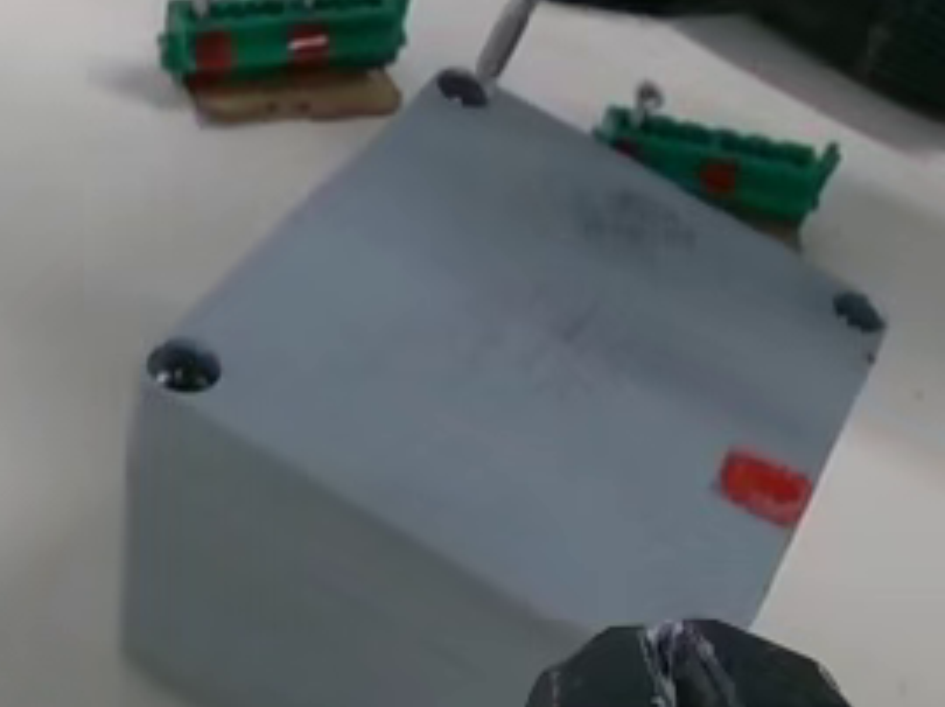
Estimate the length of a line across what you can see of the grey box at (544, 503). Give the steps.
True size ≈ 6.9 cm
Edges: (197, 309), (750, 619)
Size in the image = √((750 - 197)² + (619 - 309)²) = 634 px
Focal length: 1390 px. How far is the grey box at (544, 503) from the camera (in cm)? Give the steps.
Depth = focal length × true size / size in the image = 1390 × 6.9 / 634 = 15.1 cm
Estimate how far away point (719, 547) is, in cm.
15.3
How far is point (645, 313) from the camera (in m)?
0.173
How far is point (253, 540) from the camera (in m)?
0.152
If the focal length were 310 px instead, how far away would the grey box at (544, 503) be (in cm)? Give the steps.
Depth = focal length × true size / size in the image = 310 × 6.9 / 634 = 3.4 cm
